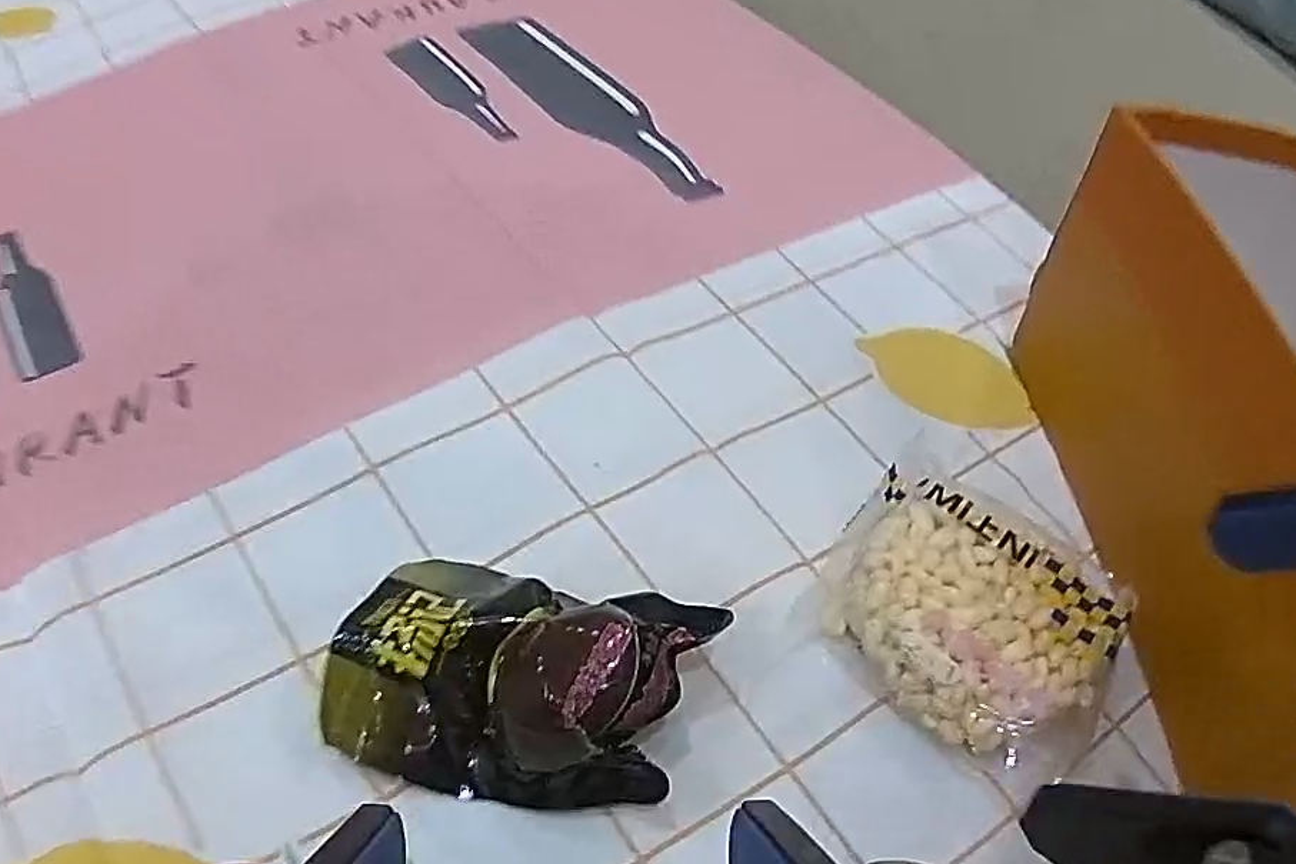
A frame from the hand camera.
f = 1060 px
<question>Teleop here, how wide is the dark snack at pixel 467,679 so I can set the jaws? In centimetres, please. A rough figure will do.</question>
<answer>Approx. 6 centimetres</answer>
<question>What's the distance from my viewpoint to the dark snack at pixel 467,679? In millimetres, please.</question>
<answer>Approx. 264 millimetres</answer>
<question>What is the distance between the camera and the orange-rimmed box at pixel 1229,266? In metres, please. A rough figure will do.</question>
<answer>Approx. 0.24 metres</answer>
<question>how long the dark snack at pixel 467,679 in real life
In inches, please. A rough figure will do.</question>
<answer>Approx. 3 inches</answer>
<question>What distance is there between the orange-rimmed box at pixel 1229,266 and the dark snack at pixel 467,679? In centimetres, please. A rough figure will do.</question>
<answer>Approx. 23 centimetres</answer>
